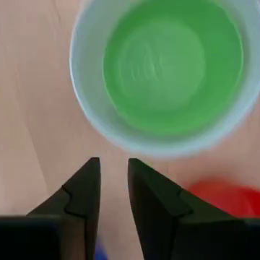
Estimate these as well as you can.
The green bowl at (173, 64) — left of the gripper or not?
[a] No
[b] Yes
[a] No
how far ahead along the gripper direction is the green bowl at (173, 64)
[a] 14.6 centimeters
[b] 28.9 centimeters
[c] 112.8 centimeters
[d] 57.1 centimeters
[a] 14.6 centimeters
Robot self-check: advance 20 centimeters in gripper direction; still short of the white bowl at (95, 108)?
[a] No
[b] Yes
[a] No
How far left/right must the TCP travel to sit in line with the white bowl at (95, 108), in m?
0.011 meters to the left
